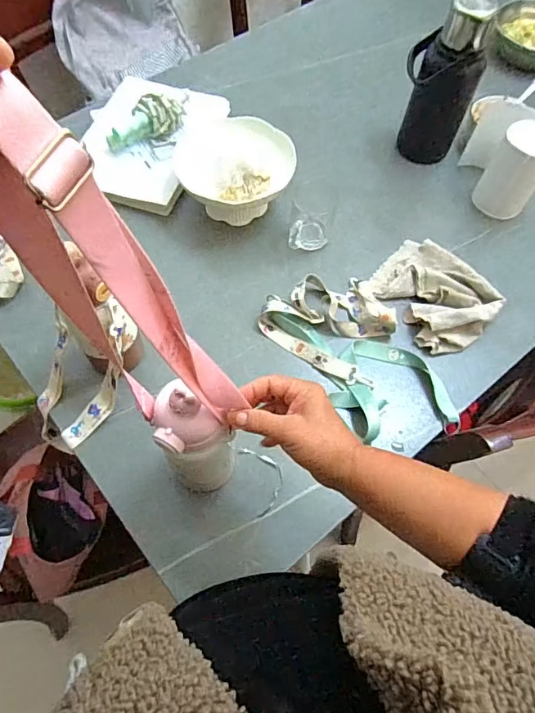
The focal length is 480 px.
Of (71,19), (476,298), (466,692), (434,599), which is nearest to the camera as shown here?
(466,692)

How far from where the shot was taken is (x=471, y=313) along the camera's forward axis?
695mm

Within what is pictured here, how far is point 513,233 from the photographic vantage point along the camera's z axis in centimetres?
82.6

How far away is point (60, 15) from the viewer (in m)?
1.146

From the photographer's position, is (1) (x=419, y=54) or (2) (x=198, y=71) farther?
(2) (x=198, y=71)

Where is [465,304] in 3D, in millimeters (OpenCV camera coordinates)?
(294, -76, 726)

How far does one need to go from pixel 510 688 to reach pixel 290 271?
0.654m

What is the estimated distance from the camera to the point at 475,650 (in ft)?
0.690

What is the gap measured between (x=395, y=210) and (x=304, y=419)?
54.8 centimetres

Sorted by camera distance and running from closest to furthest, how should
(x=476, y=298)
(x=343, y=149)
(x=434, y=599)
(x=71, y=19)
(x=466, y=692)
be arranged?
(x=466, y=692)
(x=434, y=599)
(x=476, y=298)
(x=343, y=149)
(x=71, y=19)

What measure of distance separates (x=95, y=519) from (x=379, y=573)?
2.105 ft

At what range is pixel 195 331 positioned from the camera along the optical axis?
718 mm

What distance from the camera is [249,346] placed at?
0.717m

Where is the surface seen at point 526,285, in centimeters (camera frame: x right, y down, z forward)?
(40.8, -11.0, 77.6)

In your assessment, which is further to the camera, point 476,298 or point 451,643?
point 476,298

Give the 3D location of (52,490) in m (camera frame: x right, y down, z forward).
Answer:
(-0.362, 0.226, 0.786)

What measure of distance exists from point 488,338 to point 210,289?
0.428 m

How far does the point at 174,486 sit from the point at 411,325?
16.55 inches

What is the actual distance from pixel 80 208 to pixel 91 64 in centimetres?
124.7

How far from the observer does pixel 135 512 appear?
0.599 meters

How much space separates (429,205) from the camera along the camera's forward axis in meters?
0.847

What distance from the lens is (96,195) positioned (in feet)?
0.715

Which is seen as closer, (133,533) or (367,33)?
(133,533)
